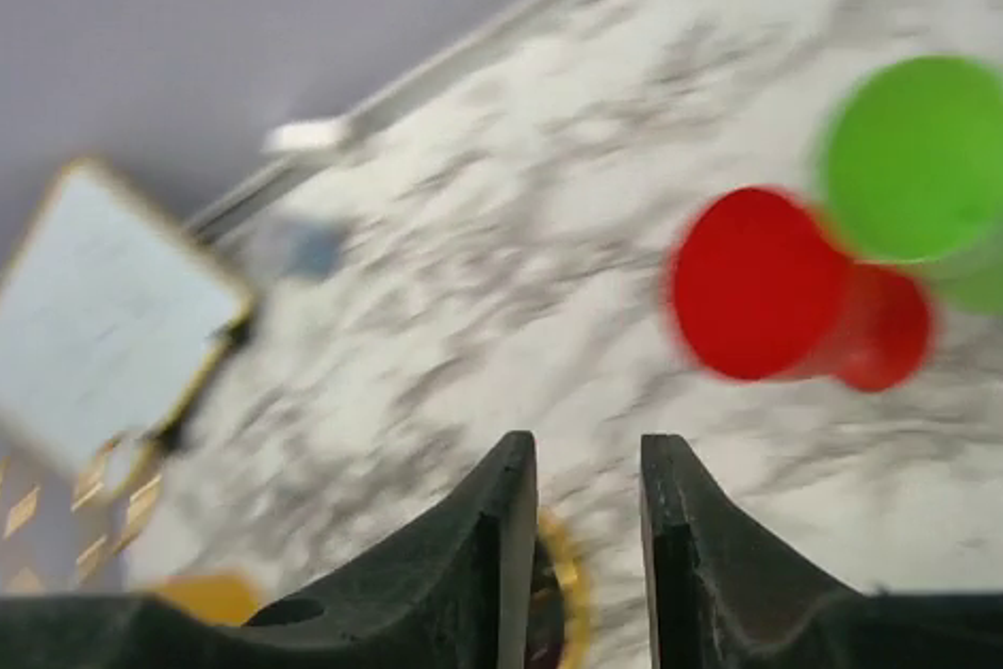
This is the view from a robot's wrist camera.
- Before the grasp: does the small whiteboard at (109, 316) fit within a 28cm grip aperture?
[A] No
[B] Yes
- B
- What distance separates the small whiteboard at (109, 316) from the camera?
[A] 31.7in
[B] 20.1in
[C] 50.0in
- A
